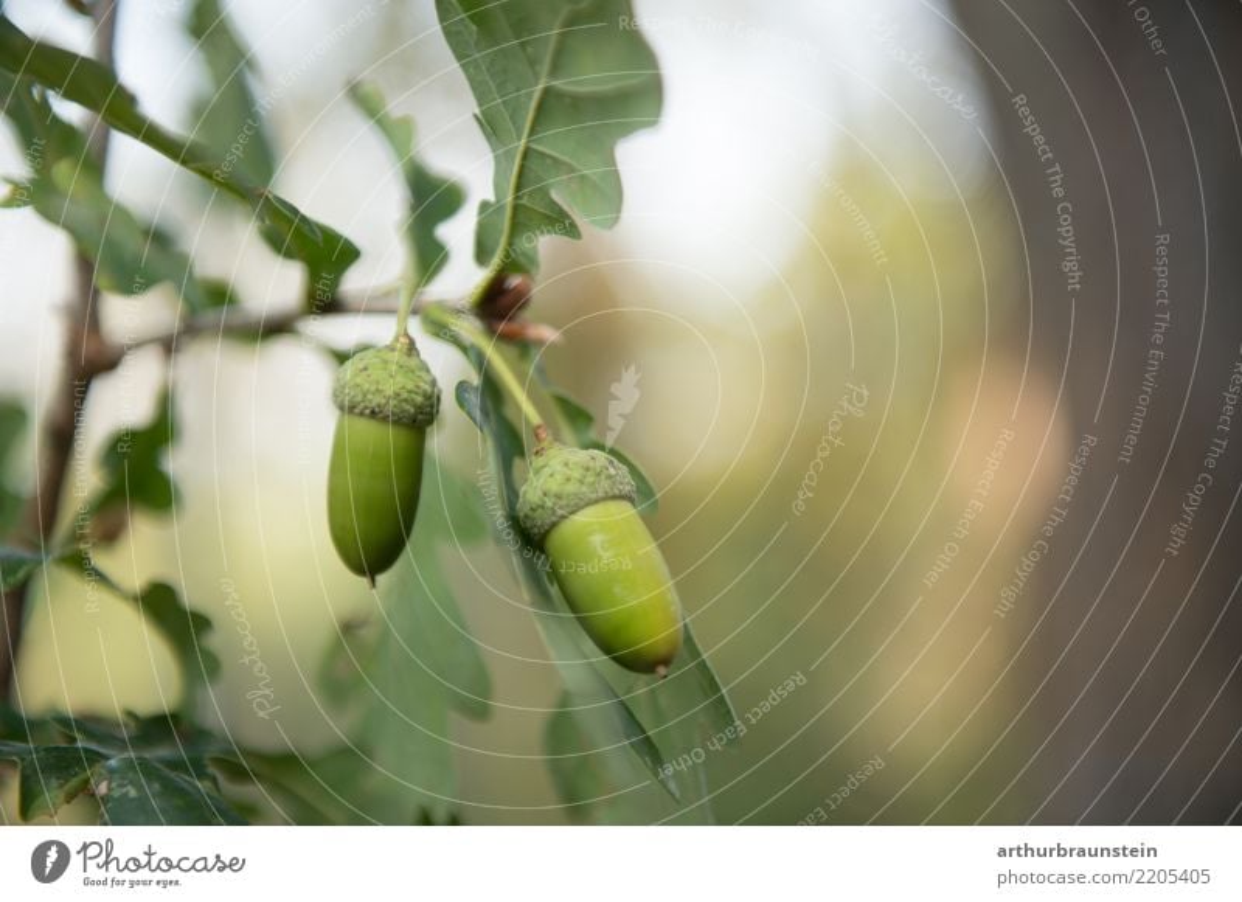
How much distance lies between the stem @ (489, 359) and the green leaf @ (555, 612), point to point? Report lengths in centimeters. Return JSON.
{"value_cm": 3.4}
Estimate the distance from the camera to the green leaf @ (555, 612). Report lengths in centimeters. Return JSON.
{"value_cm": 21.1}
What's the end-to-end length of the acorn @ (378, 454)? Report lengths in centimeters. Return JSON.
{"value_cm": 2.9}
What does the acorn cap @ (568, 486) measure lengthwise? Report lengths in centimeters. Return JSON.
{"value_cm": 1.4}
